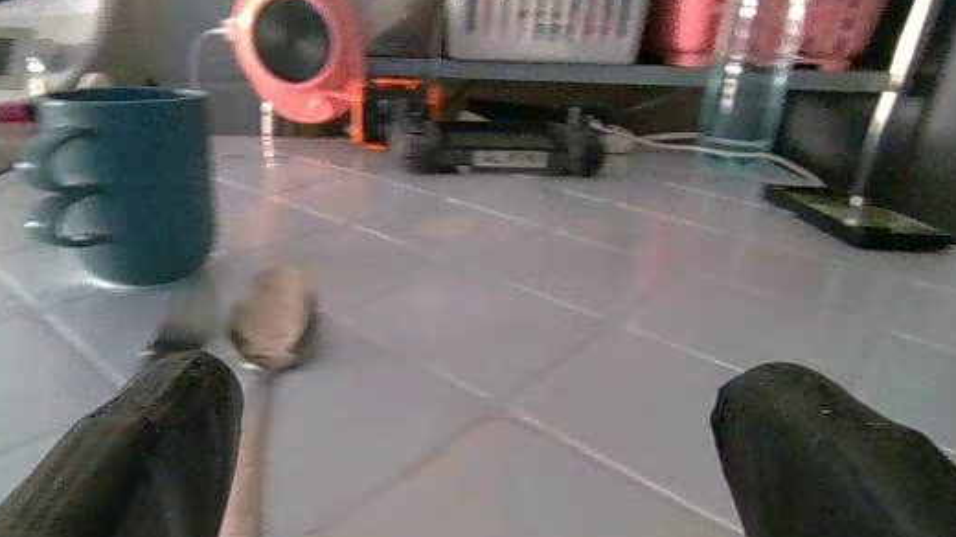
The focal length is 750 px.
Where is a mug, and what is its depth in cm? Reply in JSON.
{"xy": [125, 179], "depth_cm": 36.2}
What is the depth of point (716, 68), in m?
0.752
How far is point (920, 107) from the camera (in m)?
0.845
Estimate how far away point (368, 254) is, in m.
0.466
